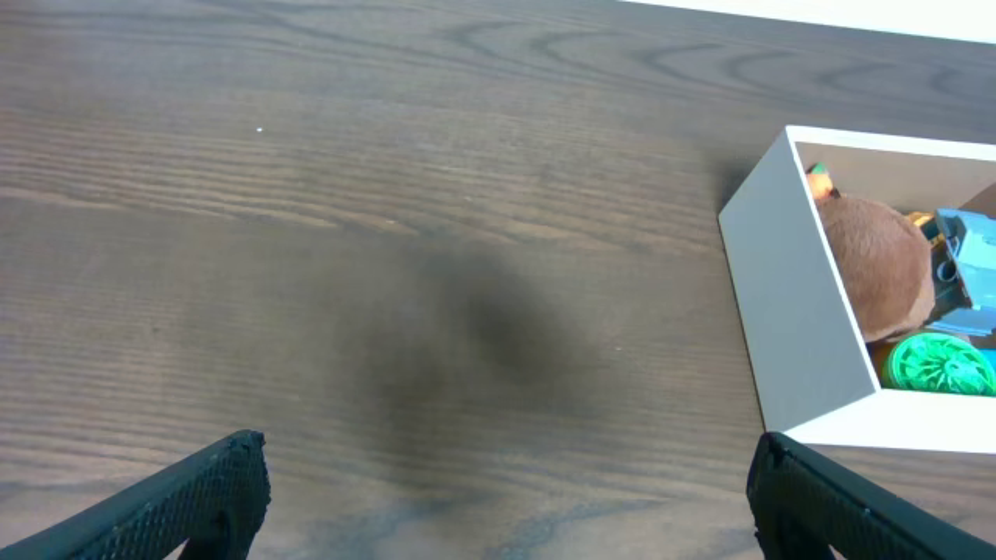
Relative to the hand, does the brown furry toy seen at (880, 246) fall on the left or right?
right
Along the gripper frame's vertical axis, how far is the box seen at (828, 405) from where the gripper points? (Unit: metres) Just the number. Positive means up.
-0.11
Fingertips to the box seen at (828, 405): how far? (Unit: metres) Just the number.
0.26
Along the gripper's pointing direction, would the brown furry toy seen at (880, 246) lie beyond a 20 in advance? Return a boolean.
false
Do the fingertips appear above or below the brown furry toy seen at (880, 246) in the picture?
below
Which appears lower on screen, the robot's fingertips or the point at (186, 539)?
the point at (186, 539)
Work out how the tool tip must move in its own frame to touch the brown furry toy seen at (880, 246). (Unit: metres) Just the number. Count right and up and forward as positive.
0.23, -0.04, 0.22
